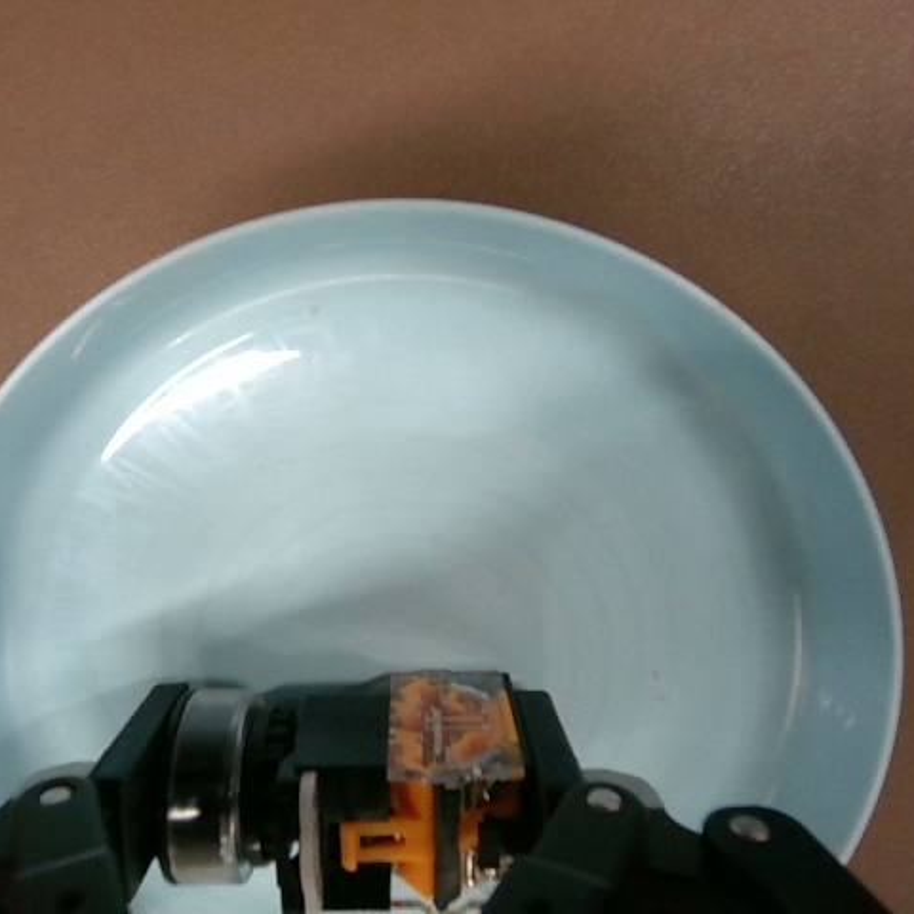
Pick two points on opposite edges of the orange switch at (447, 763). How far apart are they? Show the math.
Actual size ≈ 4.0 cm
Edges: (408, 880), (479, 673)
Size in the image = √((479 − 408)² + (880 − 673)²) = 219 px
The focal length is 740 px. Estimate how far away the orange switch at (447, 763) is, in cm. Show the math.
Distance from the camera = focal length × actual size / size in the image = 740 × 4.0 / 219 = 13.5 cm
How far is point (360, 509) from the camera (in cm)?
14.3
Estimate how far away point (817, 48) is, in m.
0.13
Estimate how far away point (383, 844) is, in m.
0.12
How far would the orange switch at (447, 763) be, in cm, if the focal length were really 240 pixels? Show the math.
Distance from the camera = focal length × actual size / size in the image = 240 × 4.0 / 219 = 4.4 cm
